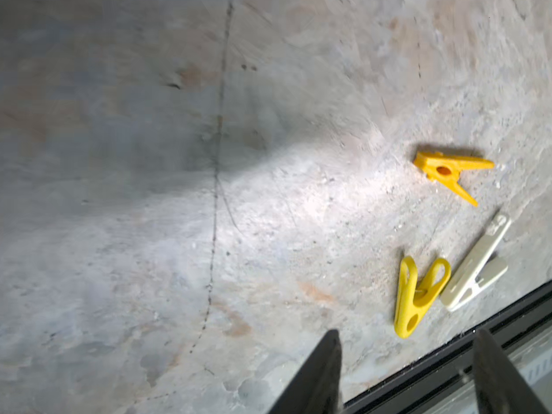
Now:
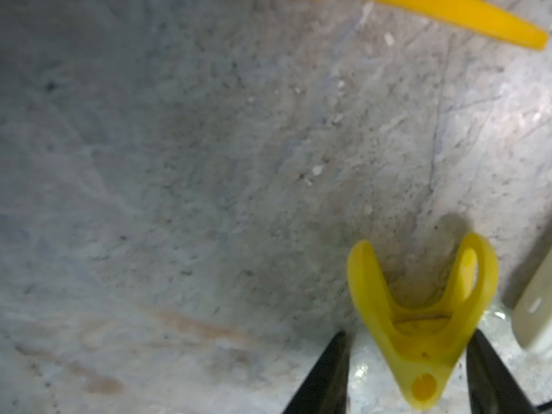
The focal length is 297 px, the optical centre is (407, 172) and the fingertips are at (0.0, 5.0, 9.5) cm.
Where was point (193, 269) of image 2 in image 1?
[333, 261]
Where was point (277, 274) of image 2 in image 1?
[365, 267]
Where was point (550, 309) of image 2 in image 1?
[458, 289]
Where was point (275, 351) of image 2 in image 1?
[342, 310]
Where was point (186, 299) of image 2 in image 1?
[320, 276]
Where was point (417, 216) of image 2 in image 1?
[423, 249]
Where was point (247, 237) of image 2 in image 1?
[363, 249]
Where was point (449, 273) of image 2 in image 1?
[426, 274]
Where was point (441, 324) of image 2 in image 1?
[422, 294]
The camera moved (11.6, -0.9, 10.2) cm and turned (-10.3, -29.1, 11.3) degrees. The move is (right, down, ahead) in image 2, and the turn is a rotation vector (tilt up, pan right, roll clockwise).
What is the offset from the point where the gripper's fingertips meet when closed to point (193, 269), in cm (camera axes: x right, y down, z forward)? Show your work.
In image 1: (333, 261)
Lens distortion: small
With the camera's turn undone = (333, 261) rotated by (10.3, 29.1, -11.3) degrees = (500, 203)
Parallax in x = 500 - 193 = 307 px
Pixels from centre = 500 - 407 = 93 px
Depth = (focal length * move right - pixels from centre * move ahead) / parallax = (297 * 11.6 - 93 * 10.2) / 307 = (3445.2 - 948.6) / 307 = 2496.6 / 307 = 8.1 cm
Right of the camera ≈ -5.9 cm
Down from the camera ≈ 2.5 cm
Offset = (right, down, depth) - fingertips = (-5.9, 2.5, 8.1) - (0.0, 5.0, 9.5) = (-5.9, -2.5, -1.4) cm
Between the fingers? no
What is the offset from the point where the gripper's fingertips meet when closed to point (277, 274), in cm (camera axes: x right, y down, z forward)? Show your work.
In image 1: (365, 267)
Lens distortion: small
With the camera's turn undone = (365, 267) rotated by (10.3, 29.1, -11.3) degrees = (535, 206)
Parallax in x = 535 - 277 = 258 px
Pixels from centre = 535 - 407 = 128 px
Depth = (focal length * move right - pixels from centre * move ahead) / parallax = (297 * 11.6 - 128 * 10.2) / 258 = (3445.2 - 1305.6) / 258 = 2139.6 / 258 = 8.3 cm
Right of the camera ≈ -3.6 cm
Down from the camera ≈ 2.6 cm
Offset = (right, down, depth) - fingertips = (-3.6, 2.6, 8.3) - (0.0, 5.0, 9.5) = (-3.6, -2.4, -1.2) cm
Between the fingers? no
